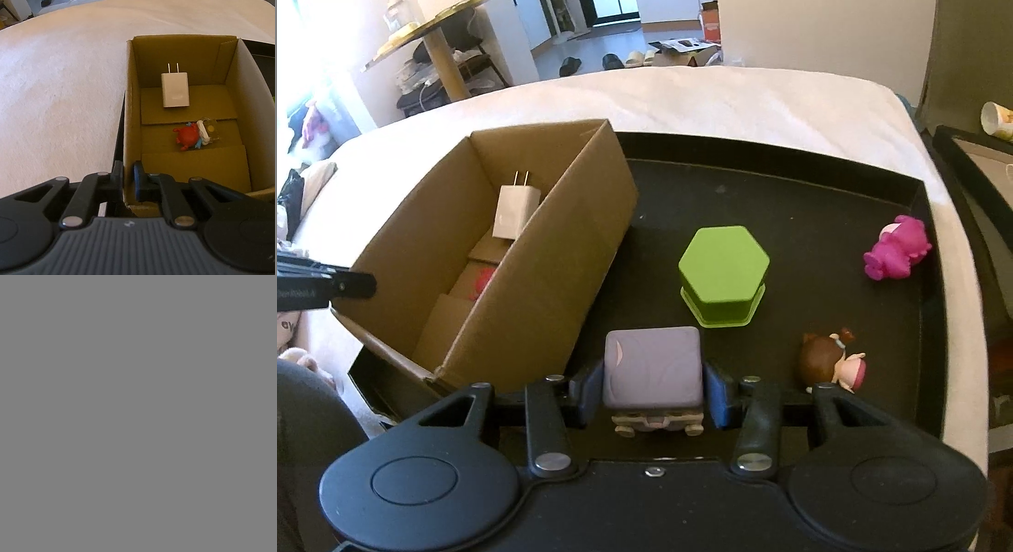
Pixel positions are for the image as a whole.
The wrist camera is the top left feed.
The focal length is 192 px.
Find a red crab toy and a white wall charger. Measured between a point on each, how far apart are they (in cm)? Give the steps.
Red crab toy: at (186, 138), depth ≈ 22.9 cm
White wall charger: at (175, 89), depth ≈ 24.9 cm
Gap across the image ≈ 6.4 cm
Depth gap = 24.9 - 22.9 = 2.0 cm
Distance = √(gap across the image² + depth gap²) = √(6.4² + 2.0²) = 6.7 cm
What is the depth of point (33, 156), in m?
0.28
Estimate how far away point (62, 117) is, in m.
0.31
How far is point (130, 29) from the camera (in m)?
0.42
